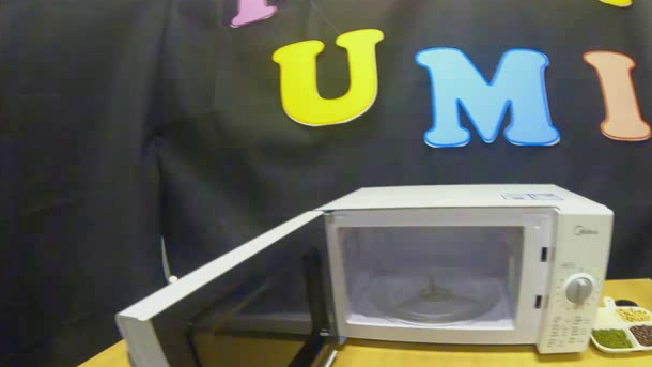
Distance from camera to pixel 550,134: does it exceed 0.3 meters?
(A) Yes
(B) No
A
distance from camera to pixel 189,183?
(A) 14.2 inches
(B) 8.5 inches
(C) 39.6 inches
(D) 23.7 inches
C
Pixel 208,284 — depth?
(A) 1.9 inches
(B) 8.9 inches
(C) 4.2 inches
B
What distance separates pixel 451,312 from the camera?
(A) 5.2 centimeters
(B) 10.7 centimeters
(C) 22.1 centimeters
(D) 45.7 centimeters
D
